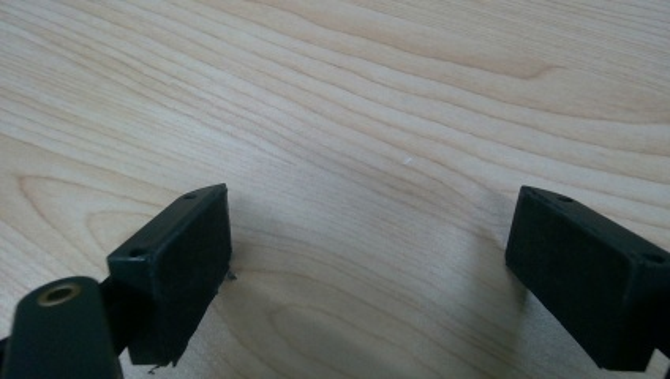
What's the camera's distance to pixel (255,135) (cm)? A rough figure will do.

Somewhere near 13 centimeters.

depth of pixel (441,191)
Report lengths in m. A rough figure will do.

It's roughly 0.12 meters from the lens.

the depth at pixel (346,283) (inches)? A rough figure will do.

I'd estimate 4 inches.

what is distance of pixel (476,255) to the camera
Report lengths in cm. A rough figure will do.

Its depth is about 11 centimeters.

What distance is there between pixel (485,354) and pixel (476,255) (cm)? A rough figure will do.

About 3 centimeters.

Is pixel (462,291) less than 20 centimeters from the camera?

Yes.

